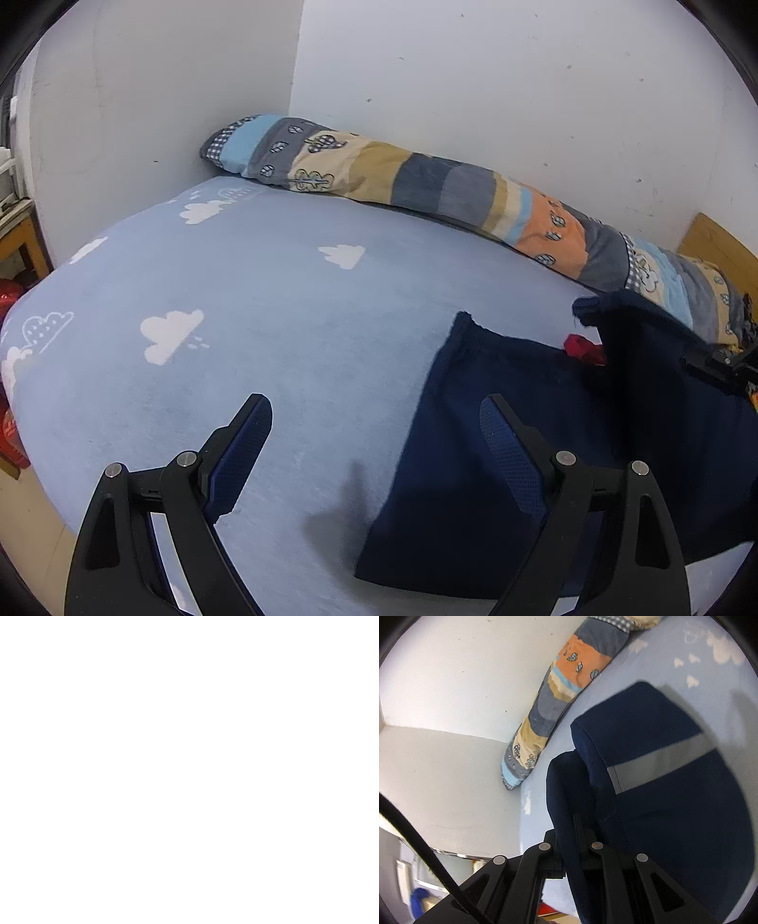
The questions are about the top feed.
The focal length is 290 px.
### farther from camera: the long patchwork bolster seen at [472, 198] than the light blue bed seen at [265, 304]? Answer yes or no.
yes

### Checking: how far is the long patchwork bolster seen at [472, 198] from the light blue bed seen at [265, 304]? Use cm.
~50.4 cm

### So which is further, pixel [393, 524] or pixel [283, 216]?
pixel [283, 216]

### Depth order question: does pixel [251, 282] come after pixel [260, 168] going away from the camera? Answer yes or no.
no

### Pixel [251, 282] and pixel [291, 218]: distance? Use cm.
~23.4 cm

